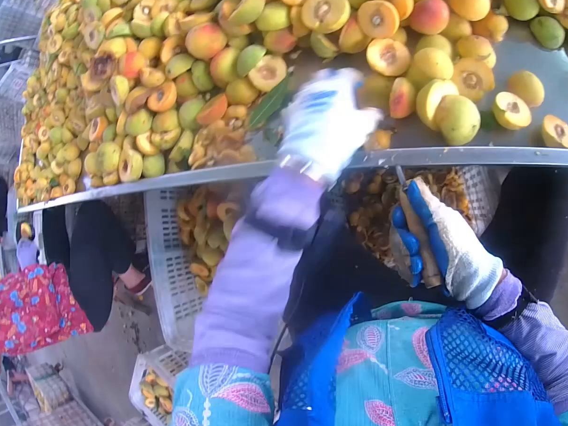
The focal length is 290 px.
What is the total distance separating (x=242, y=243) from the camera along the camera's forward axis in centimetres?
28.8

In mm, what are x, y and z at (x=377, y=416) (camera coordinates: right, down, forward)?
(65, 155, 171)

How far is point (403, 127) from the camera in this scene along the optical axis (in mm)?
374

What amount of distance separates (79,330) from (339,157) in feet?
3.582

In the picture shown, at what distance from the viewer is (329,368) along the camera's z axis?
18.9 centimetres

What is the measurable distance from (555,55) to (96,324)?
4.955 feet

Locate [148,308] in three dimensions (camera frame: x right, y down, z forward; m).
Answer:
(-0.616, 0.414, 1.144)

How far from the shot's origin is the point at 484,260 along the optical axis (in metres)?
0.228

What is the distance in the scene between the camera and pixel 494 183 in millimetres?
407

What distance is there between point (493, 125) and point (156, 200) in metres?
0.806

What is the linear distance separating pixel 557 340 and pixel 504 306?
0.092 metres

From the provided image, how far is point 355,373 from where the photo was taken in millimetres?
218

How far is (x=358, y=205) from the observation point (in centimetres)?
75.1

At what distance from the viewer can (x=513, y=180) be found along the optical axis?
0.358 metres

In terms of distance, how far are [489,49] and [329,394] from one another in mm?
455

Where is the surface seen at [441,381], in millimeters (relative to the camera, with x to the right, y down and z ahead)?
(105, 118, 153)

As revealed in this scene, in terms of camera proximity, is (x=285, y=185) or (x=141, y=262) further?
(x=141, y=262)

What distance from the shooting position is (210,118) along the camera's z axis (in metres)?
0.465

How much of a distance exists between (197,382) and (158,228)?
0.631 metres
